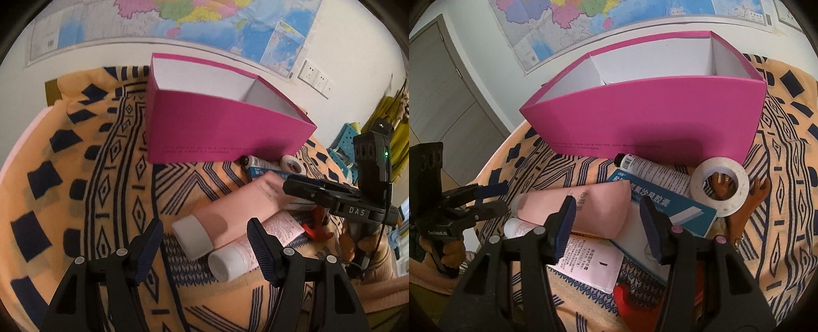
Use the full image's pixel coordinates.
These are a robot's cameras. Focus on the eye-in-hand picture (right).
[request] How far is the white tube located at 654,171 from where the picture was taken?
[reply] approximately 15.6cm
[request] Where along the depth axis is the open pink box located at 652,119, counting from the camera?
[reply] approximately 13.1cm
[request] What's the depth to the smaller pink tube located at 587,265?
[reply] approximately 11.4cm
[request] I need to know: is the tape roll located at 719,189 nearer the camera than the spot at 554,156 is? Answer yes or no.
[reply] yes
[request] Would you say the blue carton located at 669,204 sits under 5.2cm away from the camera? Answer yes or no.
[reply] no
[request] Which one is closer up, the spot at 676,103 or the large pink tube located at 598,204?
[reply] the spot at 676,103
